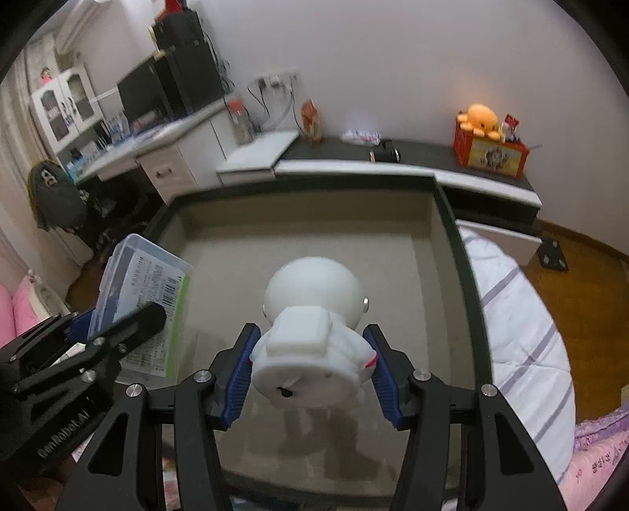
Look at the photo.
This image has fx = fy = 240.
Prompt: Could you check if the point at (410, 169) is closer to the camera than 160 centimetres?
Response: yes

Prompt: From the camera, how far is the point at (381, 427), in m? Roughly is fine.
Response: 0.12 metres, roughly.

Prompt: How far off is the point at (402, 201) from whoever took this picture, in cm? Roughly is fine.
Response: The point at (402, 201) sits about 21 centimetres away.

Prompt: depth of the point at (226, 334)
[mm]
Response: The depth is 185 millimetres.

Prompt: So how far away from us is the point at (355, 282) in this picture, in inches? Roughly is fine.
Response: Depth: 4 inches.

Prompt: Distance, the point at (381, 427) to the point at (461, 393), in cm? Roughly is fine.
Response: Estimated: 8 centimetres.

